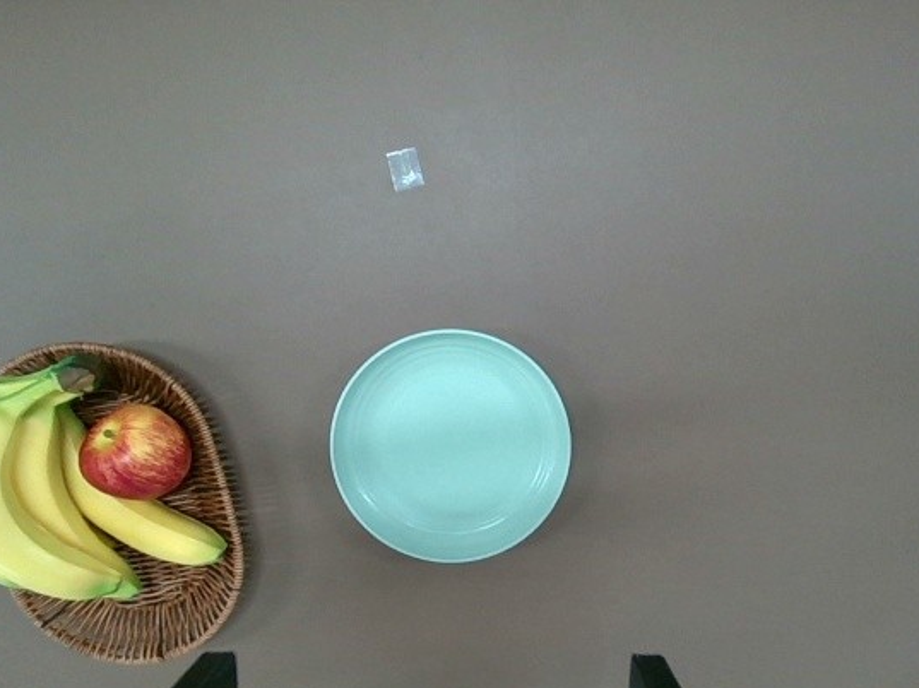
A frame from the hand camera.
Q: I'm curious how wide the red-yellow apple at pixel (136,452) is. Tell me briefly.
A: The red-yellow apple at pixel (136,452) measures 72 millimeters across.
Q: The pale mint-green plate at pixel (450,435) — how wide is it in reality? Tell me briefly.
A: In reality, the pale mint-green plate at pixel (450,435) is 198 millimeters wide.
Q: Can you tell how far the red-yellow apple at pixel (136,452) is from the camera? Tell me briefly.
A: The red-yellow apple at pixel (136,452) lies at roughly 495 millimeters from the camera.
